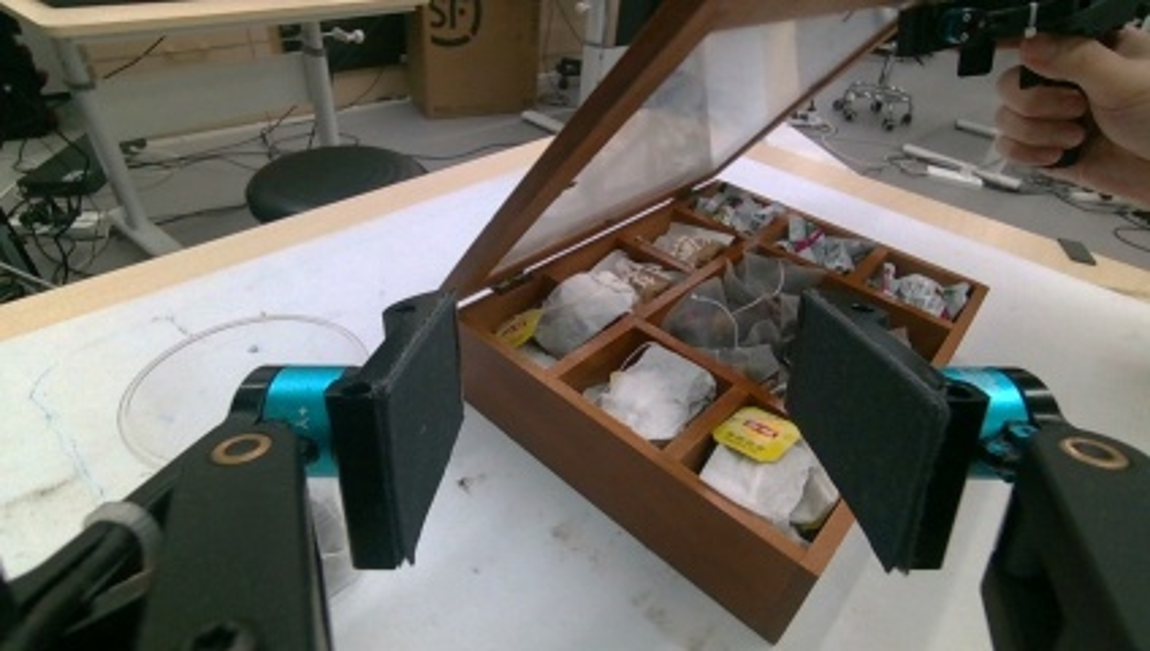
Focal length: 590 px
### Give a pixel on a tea bag, and its distance along the optical axis in mm.
x=657, y=394, 255 millimeters

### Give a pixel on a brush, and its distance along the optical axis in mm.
I don't see the brush anywhere in the frame.

